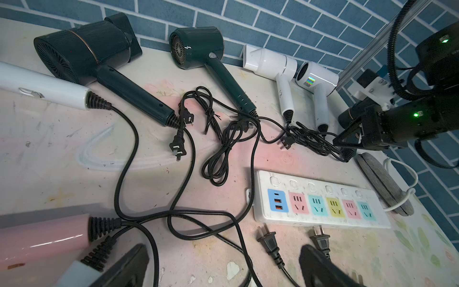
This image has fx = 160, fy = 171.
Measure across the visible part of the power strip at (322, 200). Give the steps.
Real span ≈ 8.1 cm
Edges: (320, 225), (324, 181)
Apparent span = √((324 − 320)² + (225 − 181)²) = 44 px
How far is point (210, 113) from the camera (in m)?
0.311
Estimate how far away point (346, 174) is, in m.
0.397
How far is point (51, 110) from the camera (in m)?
0.232
